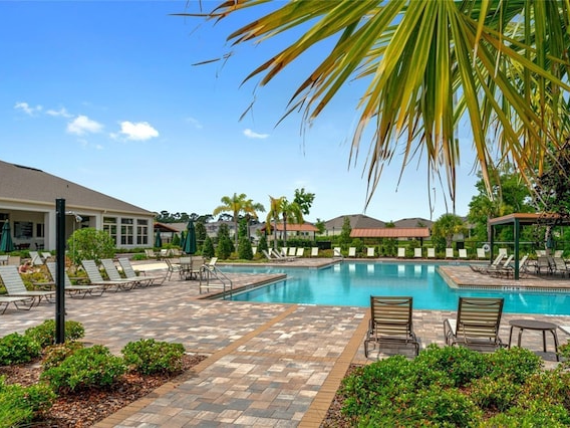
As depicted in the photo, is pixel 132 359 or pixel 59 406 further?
pixel 132 359

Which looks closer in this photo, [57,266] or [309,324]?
[57,266]

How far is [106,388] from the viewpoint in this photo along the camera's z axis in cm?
474

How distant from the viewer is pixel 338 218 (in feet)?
227

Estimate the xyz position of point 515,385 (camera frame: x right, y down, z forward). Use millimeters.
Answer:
(2293, 1704, 4276)

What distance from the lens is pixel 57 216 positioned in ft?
18.5

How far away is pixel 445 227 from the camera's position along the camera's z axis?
35968 millimetres

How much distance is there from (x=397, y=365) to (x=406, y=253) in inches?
1069

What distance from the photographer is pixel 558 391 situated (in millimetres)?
4111

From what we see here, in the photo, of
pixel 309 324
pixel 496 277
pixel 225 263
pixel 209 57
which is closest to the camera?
pixel 209 57

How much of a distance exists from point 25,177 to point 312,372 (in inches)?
1194

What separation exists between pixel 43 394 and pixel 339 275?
18.3 metres

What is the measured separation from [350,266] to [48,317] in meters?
19.6

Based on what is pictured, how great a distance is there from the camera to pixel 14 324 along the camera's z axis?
855 cm

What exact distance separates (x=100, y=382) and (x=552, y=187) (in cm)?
494

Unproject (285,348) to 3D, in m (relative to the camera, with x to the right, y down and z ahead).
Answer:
(0.01, 2.05, 6.58)

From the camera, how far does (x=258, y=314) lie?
373 inches

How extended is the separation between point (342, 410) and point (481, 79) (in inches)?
130

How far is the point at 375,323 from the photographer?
650 cm

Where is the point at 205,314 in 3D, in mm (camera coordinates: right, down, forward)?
(-1752, 2216, 9449)

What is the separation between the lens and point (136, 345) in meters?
5.47

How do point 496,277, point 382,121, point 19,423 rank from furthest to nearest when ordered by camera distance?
1. point 496,277
2. point 19,423
3. point 382,121
